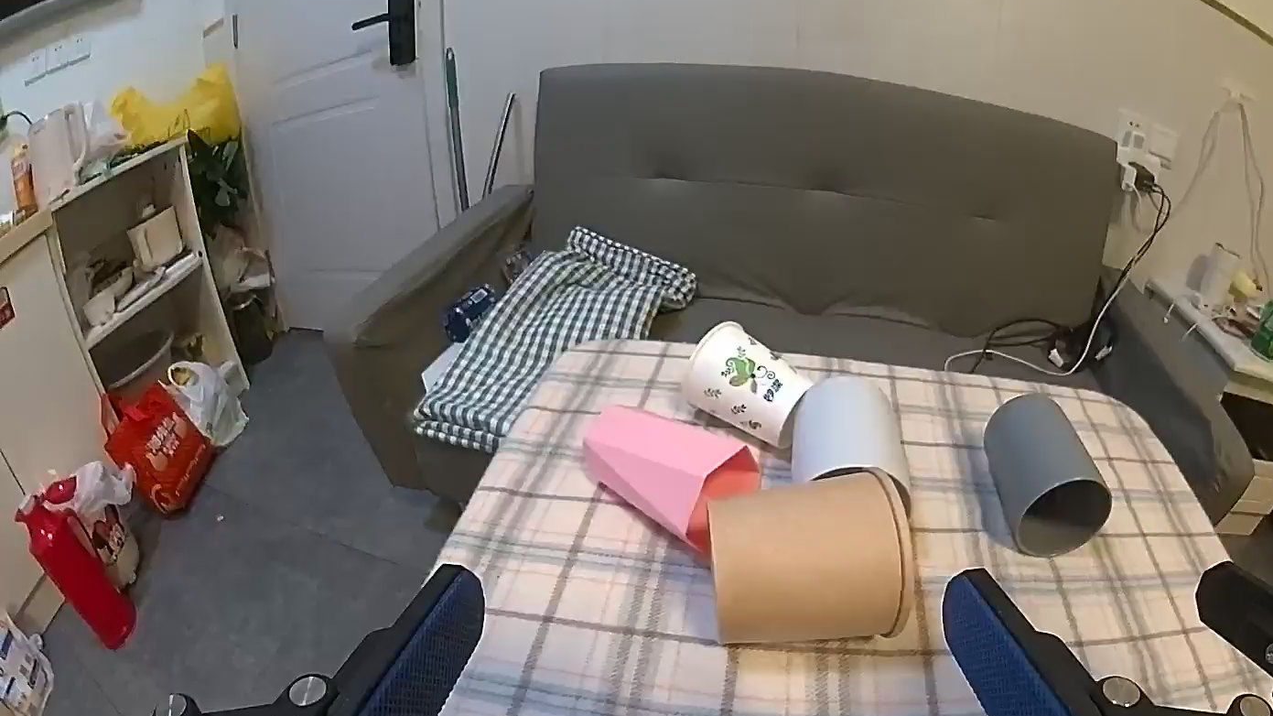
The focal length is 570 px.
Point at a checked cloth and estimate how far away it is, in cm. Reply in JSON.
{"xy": [556, 295], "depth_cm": 90.3}
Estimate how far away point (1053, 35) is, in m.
0.76
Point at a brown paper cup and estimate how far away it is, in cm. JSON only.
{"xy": [805, 559], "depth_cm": 23.6}
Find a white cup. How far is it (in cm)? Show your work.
Position in the image: (734, 377)
Edge pixels: (727, 422), (765, 346)
Size in pixels = √((765 − 727)² + (422 − 346)²) = 85 px
Actual size ≈ 5.9 cm
Depth = focal length × actual size / size in pixels = 570 × 5.9 / 85 = 39.6 cm
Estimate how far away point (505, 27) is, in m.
0.95
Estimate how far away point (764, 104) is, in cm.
89.9
